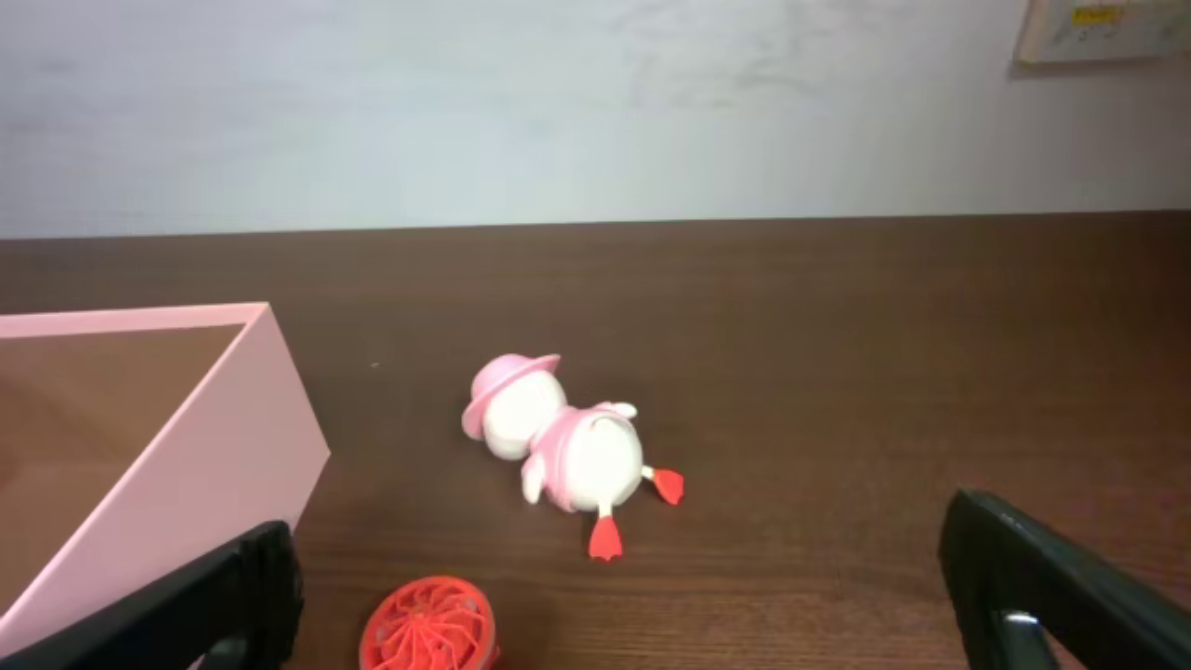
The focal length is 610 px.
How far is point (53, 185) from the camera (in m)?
0.630
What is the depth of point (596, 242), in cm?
58.3
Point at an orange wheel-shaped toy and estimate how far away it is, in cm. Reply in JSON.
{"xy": [432, 624], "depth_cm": 23.3}
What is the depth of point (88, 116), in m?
0.587
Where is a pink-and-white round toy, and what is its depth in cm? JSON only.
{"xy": [581, 445], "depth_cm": 29.0}
